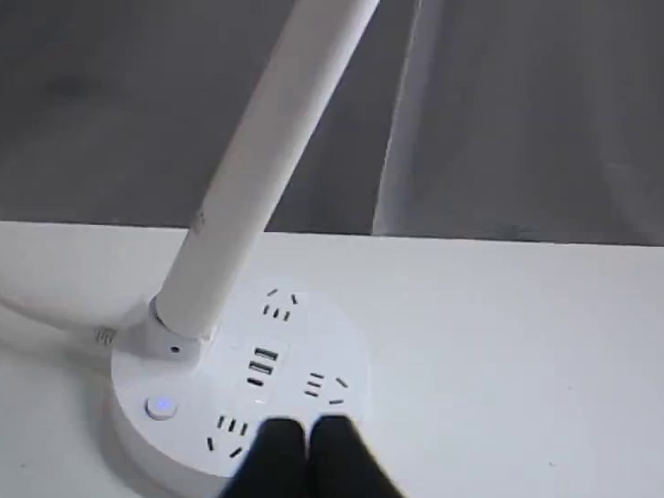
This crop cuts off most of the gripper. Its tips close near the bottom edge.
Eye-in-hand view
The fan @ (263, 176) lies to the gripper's left.
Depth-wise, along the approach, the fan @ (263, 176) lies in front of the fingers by 0.20 metres.
